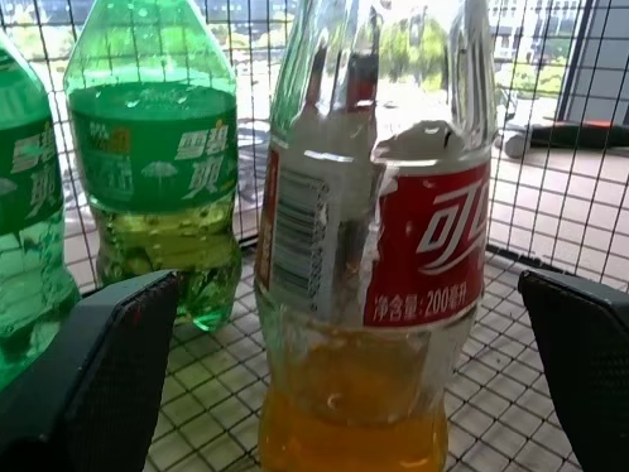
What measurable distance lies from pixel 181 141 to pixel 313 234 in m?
0.087

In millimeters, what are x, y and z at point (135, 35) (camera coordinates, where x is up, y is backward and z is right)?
(66, -166, -59)

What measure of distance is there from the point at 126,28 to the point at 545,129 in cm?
47.3

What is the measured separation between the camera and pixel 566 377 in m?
0.083

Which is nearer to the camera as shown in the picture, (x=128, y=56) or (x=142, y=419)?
(x=142, y=419)

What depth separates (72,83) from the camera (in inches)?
6.56

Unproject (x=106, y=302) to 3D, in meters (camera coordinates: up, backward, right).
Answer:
(-0.010, -0.075, -0.032)

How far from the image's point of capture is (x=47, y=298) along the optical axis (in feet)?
0.530

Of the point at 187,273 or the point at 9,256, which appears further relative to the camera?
the point at 187,273

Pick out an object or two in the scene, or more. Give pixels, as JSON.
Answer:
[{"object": "glass bottle", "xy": [371, 237]}]

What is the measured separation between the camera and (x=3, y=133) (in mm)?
140

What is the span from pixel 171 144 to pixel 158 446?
0.102 m

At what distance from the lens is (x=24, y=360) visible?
0.530 feet

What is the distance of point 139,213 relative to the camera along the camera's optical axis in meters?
0.177

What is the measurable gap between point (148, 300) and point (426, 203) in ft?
0.177

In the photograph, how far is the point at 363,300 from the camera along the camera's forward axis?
10.5 centimetres

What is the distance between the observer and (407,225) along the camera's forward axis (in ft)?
0.321
